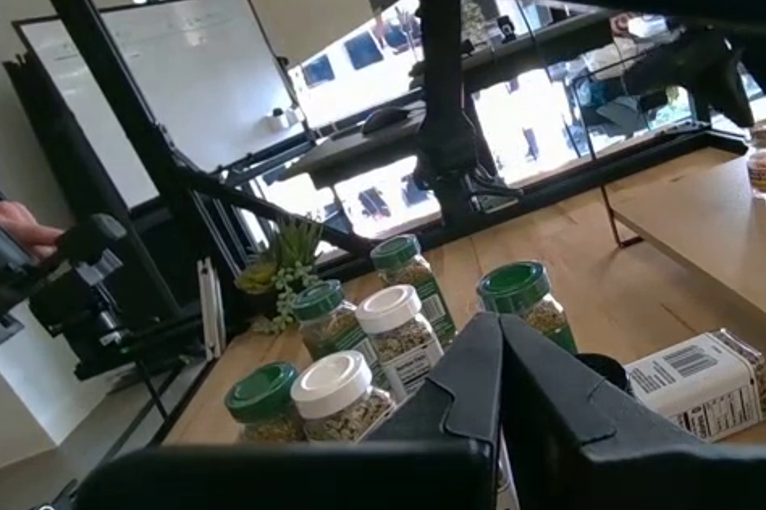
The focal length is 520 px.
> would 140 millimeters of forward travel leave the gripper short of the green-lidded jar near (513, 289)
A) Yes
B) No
A) Yes
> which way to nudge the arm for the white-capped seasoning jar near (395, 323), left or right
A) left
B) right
A) left
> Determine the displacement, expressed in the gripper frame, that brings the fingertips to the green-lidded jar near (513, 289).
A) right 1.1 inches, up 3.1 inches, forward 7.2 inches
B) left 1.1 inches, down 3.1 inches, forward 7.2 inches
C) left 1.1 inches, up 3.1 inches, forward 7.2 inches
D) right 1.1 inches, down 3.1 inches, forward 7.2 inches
D) right 1.1 inches, down 3.1 inches, forward 7.2 inches
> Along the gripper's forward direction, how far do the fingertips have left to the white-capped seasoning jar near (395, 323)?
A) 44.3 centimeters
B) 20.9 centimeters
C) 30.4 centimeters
B) 20.9 centimeters
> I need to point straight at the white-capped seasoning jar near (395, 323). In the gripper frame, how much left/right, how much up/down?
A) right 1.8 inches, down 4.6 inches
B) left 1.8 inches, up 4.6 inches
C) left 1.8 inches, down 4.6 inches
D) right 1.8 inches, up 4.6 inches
C) left 1.8 inches, down 4.6 inches
